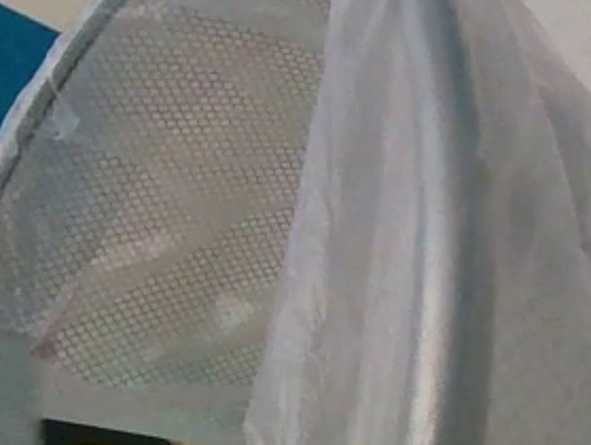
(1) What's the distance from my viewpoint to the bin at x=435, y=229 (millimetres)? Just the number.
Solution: 94
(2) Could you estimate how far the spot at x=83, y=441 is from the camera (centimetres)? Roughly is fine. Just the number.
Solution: 22
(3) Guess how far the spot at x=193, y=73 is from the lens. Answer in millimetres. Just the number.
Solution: 279
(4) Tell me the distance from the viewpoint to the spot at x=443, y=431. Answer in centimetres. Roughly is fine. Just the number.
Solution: 8
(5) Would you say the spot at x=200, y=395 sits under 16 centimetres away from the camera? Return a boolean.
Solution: False
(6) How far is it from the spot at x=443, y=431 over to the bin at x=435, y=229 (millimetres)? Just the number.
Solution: 23
